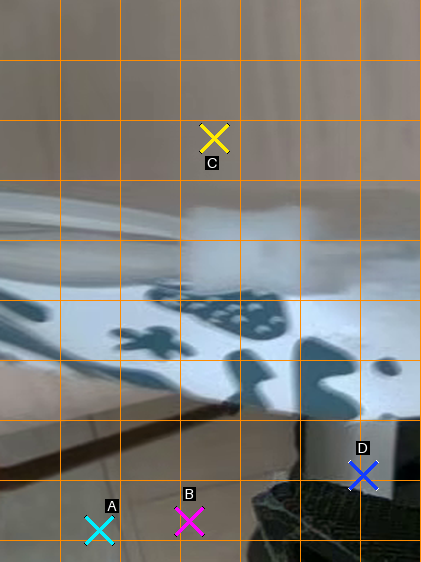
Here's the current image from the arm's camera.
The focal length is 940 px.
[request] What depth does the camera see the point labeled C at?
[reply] ~29.1 centimetres
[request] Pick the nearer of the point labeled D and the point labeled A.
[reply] the point labeled D
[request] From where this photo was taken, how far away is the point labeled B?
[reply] ~118.7 centimetres
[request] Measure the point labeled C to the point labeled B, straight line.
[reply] ~95.7 centimetres
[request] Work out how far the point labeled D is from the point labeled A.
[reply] ~50.7 centimetres
